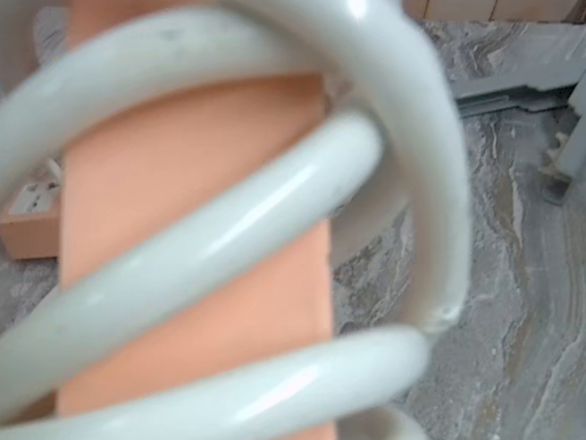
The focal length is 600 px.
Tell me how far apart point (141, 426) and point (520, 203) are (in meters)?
0.45

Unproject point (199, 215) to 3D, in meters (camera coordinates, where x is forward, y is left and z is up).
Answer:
(0.059, 0.009, 0.000)

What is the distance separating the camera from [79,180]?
6.4 cm

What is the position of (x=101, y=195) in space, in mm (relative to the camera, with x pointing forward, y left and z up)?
(64, 21, 2)

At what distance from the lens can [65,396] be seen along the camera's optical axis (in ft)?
0.19

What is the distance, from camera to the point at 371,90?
6.8 centimetres

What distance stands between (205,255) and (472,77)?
1.711ft

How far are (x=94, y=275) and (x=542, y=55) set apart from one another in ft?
1.86

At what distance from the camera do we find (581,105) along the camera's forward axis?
0.50 meters

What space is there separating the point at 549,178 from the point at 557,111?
0.07 metres

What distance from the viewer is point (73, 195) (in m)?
0.06

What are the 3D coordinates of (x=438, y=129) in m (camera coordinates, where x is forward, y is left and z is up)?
(0.071, -0.015, 0.008)

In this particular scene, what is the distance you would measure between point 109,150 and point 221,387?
28 millimetres

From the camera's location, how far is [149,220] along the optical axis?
0.06 metres

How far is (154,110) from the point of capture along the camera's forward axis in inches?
2.66

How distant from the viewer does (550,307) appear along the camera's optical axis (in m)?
0.41

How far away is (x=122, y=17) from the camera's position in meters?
0.07
